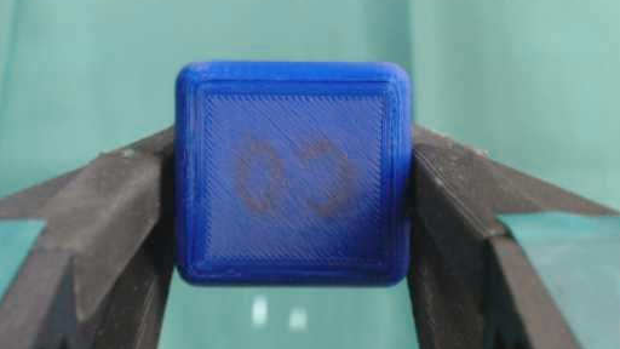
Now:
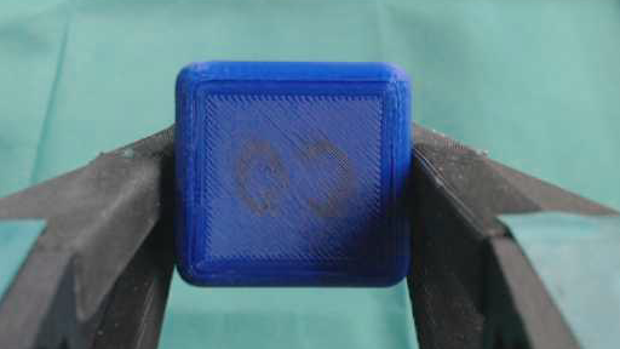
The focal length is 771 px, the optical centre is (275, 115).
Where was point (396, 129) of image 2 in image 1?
moved
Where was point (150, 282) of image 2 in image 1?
on the gripper
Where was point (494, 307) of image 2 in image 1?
on the gripper
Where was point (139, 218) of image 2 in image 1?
on the gripper
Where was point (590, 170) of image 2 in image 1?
out of view
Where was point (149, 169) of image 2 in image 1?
on the gripper
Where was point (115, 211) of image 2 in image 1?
on the gripper
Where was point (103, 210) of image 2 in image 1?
on the gripper
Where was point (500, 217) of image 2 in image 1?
on the gripper
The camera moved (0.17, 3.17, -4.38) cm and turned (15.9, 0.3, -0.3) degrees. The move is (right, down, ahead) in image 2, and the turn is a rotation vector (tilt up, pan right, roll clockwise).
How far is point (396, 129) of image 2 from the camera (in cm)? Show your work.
In image 1: it moved, so can't triangulate
Depth by eye ≈ 13.8 cm
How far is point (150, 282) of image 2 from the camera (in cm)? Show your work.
In image 1: it moves with the camera, so can't triangulate
Depth by eye ≈ 13.8 cm
